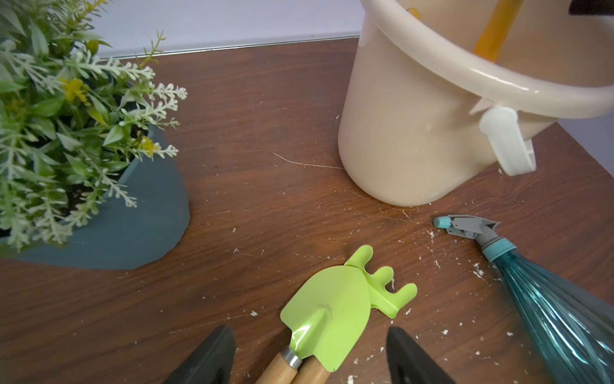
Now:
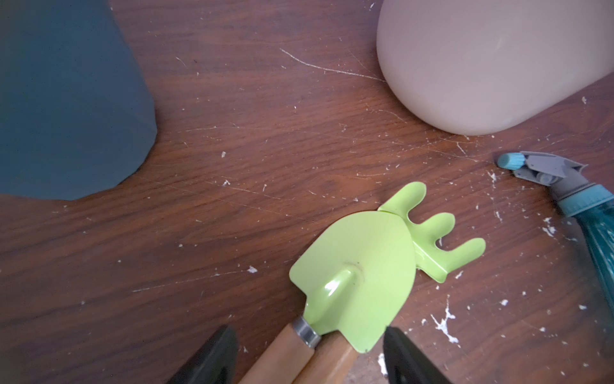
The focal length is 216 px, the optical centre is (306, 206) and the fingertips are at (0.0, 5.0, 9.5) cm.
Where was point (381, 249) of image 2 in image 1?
[344, 294]
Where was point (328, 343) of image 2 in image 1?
[307, 365]
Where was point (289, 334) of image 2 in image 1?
[279, 359]
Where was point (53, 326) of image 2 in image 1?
[115, 360]
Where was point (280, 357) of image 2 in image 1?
[272, 378]
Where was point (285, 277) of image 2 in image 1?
[277, 318]
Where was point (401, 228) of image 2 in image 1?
[360, 277]
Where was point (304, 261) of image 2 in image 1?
[290, 305]
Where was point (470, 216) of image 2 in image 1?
[415, 265]
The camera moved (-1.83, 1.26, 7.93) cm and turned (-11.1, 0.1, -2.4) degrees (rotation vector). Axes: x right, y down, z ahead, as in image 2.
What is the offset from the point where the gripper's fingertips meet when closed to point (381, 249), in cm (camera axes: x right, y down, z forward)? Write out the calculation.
Same point in image 1: (344, 294)
Lens distortion: small
Without the rotation = (344, 294) rotated by (11.1, -0.1, 2.4) degrees = (339, 250)
Parallax in x = 339 − 381 = -42 px
Pixels from centre = 339 − 306 = 33 px
Depth = (focal length × move right − pixels from centre × move ahead) / parallax = (216 × (-1.83) − 33 × 7.93) / (-42) = (-395.28 − 261.69) / (-42) = -656.97 / (-42) = 15.6 cm
Right of the camera ≈ 5.4 cm
Down from the camera ≈ 2.9 cm
Offset = (right, down, depth) − fingertips = (5.4, 2.9, 15.6) − (0.0, 5.0, 9.5) = (5.4, -2.1, 6.1) cm
Between the fingers? no
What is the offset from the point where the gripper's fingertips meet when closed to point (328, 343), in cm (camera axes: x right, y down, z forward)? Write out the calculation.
Same point in image 1: (307, 365)
Lens distortion: small, but non-square pixels can throw off triangulation
Depth by eye ≈ 13.5 cm
Right of the camera ≈ 1.4 cm
Down from the camera ≈ 8.0 cm
Offset = (right, down, depth) − fingertips = (1.4, 8.0, 13.5) − (0.0, 5.0, 9.5) = (1.4, 3.0, 4.0) cm
Between the fingers? no
